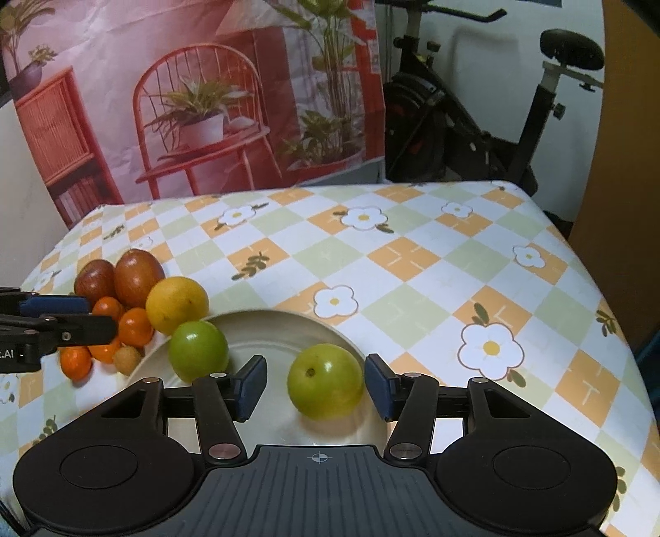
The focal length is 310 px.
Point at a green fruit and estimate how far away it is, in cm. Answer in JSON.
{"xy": [324, 381], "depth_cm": 16.7}
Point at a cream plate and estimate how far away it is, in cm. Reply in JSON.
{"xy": [273, 334], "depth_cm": 23.9}
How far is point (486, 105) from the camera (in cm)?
100.2
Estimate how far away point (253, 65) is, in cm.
77.0
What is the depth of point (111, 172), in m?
0.723
